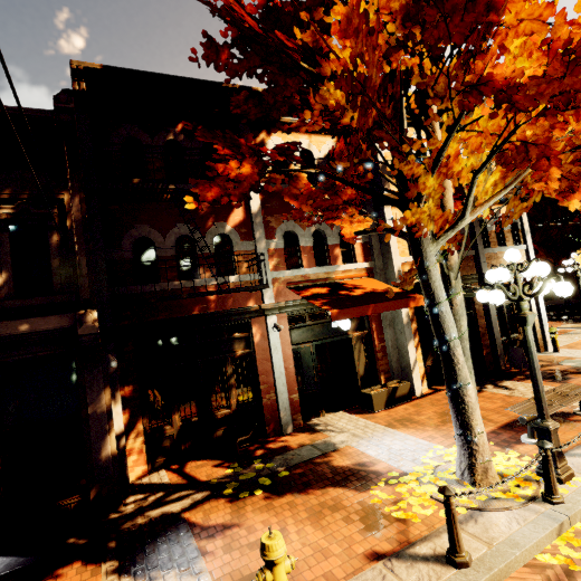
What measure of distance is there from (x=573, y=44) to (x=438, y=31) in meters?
1.38

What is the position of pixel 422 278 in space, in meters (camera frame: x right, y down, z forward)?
(2.15, -0.20, 5.95)

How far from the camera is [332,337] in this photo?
35.3 ft

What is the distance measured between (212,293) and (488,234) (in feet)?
36.4

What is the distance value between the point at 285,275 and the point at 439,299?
4.85 metres

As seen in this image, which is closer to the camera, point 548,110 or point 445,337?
point 548,110

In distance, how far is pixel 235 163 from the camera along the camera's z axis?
538 centimetres

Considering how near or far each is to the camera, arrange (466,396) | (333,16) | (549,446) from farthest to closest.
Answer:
(466,396) → (549,446) → (333,16)

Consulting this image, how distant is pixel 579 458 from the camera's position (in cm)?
648

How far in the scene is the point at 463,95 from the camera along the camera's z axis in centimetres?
419

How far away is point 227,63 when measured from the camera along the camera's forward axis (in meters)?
5.93

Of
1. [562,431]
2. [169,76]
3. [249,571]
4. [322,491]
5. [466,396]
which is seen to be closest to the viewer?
[249,571]

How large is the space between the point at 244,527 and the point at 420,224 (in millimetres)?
5451

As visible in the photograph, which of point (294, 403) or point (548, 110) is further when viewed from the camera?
point (294, 403)

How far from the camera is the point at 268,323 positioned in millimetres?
9523

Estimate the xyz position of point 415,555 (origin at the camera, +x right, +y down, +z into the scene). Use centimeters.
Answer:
(155, 332, 469)

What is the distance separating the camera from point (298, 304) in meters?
10.1

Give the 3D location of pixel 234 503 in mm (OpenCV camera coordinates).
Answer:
(-1020, 3769, 6458)

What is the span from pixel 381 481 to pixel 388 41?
6.83m

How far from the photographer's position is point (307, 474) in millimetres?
7174

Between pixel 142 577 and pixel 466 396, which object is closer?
pixel 142 577

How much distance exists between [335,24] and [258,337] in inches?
295

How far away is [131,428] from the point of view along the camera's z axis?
790 cm
